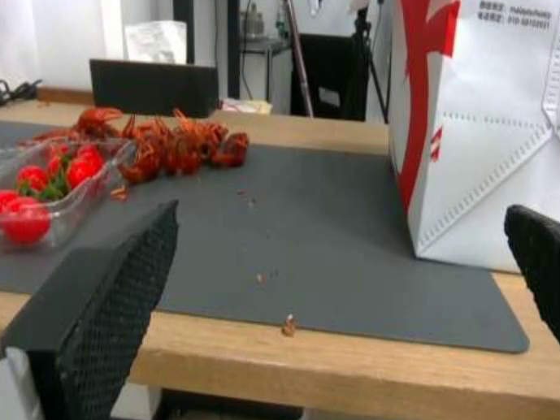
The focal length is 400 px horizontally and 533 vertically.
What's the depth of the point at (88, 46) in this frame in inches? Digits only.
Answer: 34.3
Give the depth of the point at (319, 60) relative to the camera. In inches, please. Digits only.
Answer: 109.8
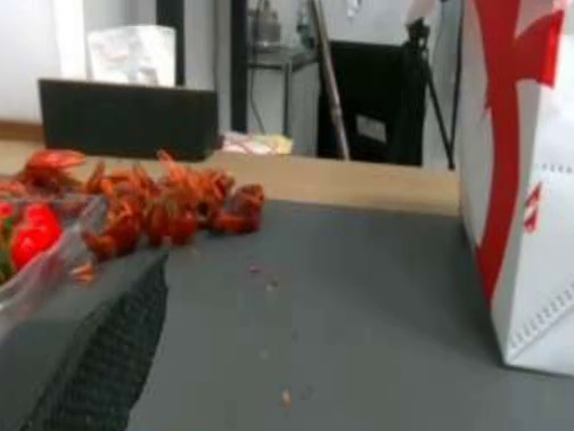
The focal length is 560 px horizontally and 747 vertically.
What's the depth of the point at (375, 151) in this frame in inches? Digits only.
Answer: 113.7
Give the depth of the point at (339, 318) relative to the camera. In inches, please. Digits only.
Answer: 15.4
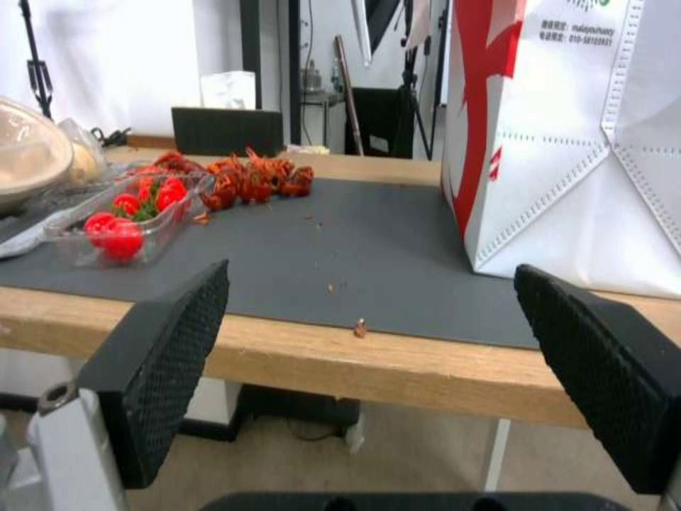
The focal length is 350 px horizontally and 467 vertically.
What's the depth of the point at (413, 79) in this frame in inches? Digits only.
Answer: 84.7
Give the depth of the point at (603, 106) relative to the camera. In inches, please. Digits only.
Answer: 10.8
